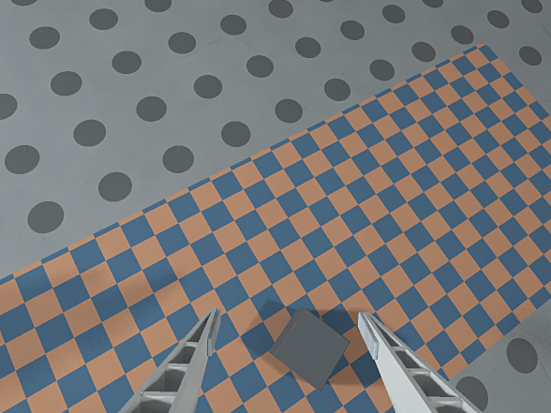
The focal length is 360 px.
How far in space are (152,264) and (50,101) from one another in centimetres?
18.2

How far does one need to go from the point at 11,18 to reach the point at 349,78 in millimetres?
341

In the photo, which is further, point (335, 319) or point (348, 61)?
point (348, 61)

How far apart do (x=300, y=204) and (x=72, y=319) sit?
0.20 m

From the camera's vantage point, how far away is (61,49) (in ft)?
1.14

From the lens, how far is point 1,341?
26.3cm

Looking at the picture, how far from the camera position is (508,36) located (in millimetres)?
417

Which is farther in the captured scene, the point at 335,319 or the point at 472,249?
the point at 472,249

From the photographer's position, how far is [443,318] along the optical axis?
0.30 metres

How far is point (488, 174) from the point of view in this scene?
0.35 metres

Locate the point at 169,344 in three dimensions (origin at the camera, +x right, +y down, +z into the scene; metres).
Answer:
(-0.081, 0.105, 0.274)

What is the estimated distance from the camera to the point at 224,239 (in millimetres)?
304

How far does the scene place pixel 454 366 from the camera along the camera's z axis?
0.958 ft

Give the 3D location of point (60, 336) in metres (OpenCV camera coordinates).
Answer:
(-0.160, 0.097, 0.268)

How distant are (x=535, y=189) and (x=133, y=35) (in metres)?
0.43

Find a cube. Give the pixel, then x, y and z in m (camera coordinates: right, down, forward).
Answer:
(309, 347), at (0.024, 0.098, 0.247)

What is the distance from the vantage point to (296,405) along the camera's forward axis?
0.27 metres

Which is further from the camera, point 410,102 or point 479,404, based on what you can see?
point 410,102
